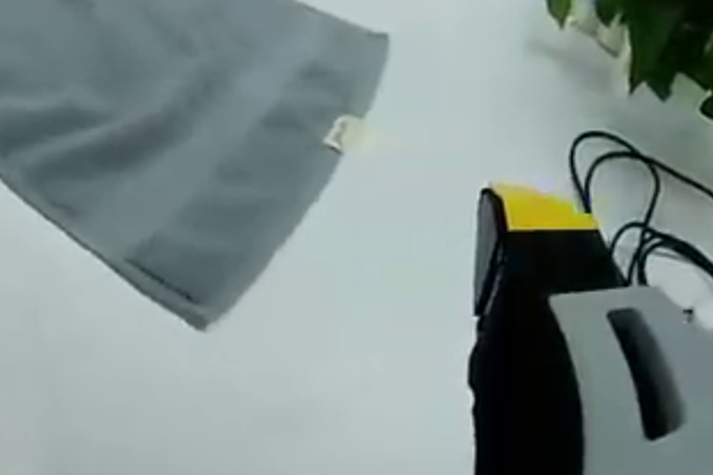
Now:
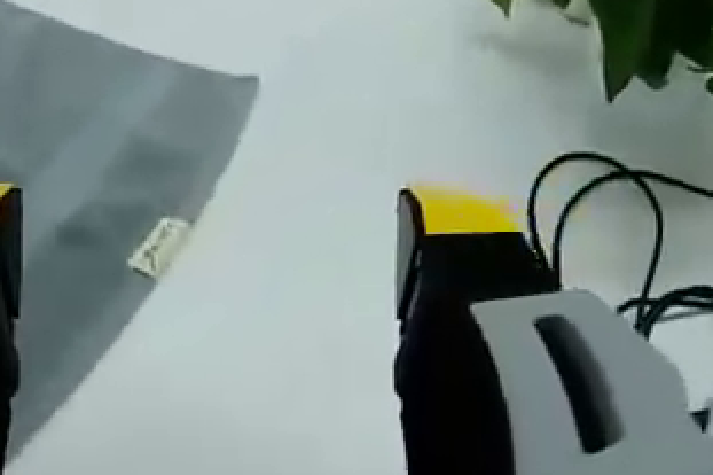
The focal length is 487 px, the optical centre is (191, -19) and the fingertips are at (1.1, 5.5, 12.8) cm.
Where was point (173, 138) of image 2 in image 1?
[336, 65]
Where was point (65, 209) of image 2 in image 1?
[265, 104]
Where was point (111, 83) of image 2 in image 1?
[281, 21]
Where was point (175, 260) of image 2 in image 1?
[353, 143]
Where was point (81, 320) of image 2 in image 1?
[295, 177]
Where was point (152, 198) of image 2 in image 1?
[330, 102]
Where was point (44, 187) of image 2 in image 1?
[245, 87]
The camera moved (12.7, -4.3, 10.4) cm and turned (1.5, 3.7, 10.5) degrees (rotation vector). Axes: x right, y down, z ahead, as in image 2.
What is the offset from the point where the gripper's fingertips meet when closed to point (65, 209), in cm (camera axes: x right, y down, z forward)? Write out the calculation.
In image 1: (265, 104)
Lens distortion: too large to triangulate
Depth by eye ~ 25.9 cm
Right of the camera ~ -7.5 cm
Down from the camera ~ 13.5 cm
From the fingertips = (right, down, depth) - fingertips = (-7.5, 13.5, 25.9) - (1.1, 5.5, 12.8) = (-8.6, 8.0, 13.1) cm
Is that point where the fingertips would close? no
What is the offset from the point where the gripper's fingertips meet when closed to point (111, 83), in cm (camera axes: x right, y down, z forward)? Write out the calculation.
In image 1: (281, 21)
Lens distortion: small
Without the rotation = (281, 21) rotated by (-1.5, -3.7, -10.5) degrees = (256, 19)
Disparity in x = 256 - 111 = 145 px
Pixels from centre = 256 - 191 = 65 px
Depth = (focal length * move right - pixels from centre * move ahead) / disparity = (487 * 12.7 - 65 * 10.4) / 145 = (6184.9 - 676) / 145 = 5508.9 / 145 = 38.0 cm
Right of the camera ~ -6.4 cm
Down from the camera ~ 8.1 cm
From the fingertips = (right, down, depth) - fingertips = (-6.4, 8.1, 38.0) - (1.1, 5.5, 12.8) = (-7.5, 2.6, 25.2) cm
Is that point where the fingertips would close? no
